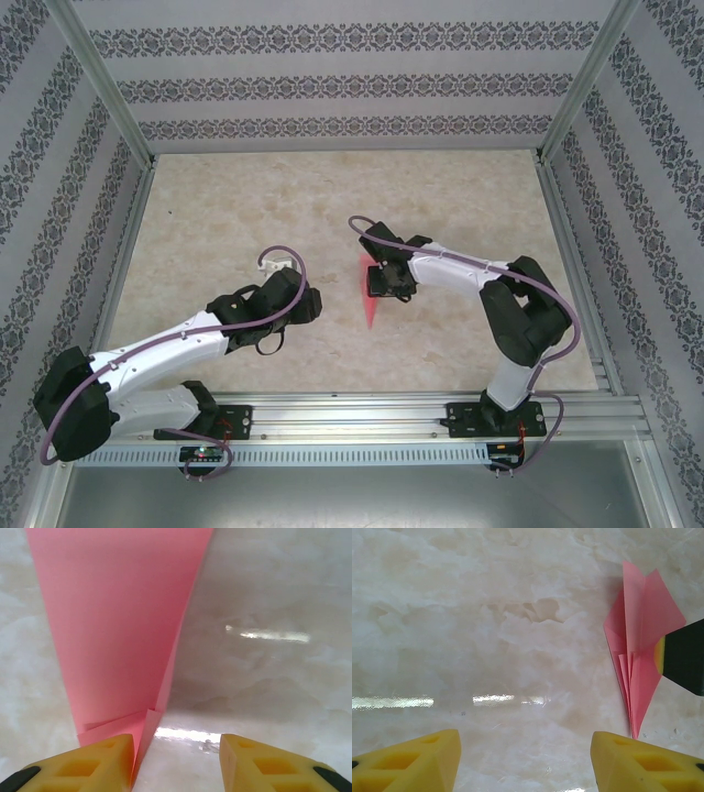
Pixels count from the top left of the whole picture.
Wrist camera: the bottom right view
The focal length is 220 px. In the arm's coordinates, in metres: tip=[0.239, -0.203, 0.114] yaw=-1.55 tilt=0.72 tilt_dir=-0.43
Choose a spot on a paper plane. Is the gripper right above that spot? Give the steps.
Paper plane: at (638, 632)
Where the gripper would land: (483, 720)
Offset right in the image ≈ 0.176 m
Offset up in the image ≈ 0.095 m
Image right, in the arm's axes = (cos(yaw), sin(yaw)) = (cos(-1.55), sin(-1.55)) = (0.021, -1.000)
Image up, in the arm's axes = (-sin(yaw), cos(yaw)) = (1.000, 0.021)
Move = offset right × image right + offset up × image up = 0.176 × (0.021, -1.000) + 0.095 × (1.000, 0.021) = (0.099, -0.174) m
Goal = tip + move = (0.239, -0.203) + (0.099, -0.174) = (0.338, -0.377) m
Length of the move = √(0.099² + (-0.174)²) = 0.200 m
Lined up (within 0.02 m)? 0.200 ≥ 0.02, so no
